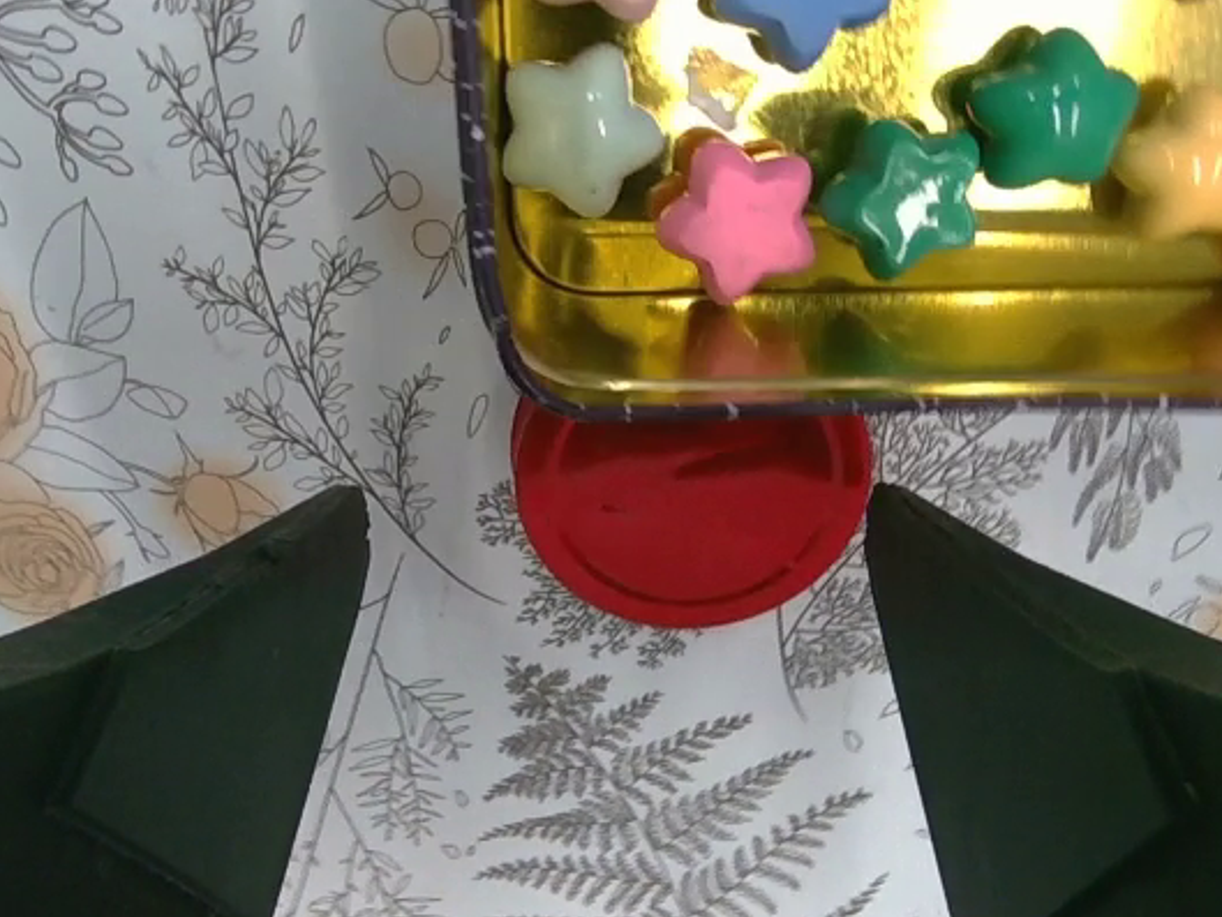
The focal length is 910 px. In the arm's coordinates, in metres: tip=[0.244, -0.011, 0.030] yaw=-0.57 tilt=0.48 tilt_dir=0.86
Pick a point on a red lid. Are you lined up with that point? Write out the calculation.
Red lid: pixel (673, 523)
Where the gripper would land: (611, 468)
Gap right in the image ≈ 0.011 m
Gap up in the image ≈ -0.012 m
Image right, in the arm's axes = (cos(yaw), sin(yaw)) = (cos(-0.57), sin(-0.57)) = (0.842, -0.540)
Image up, in the arm's axes = (-sin(yaw), cos(yaw)) = (0.540, 0.842)
Move = gap right · image right + gap up · image up = 0.011 · (0.842, -0.540) + (-0.012) · (0.540, 0.842) = (0.003, -0.016) m
New position = tip + move = (0.244, -0.011) + (0.003, -0.016) = (0.247, -0.027) m
Distance to move = √(0.003² + (-0.016)²) = 0.016 m
Lined up (within 0.02 m)? 0.016 < 0.02, so yes
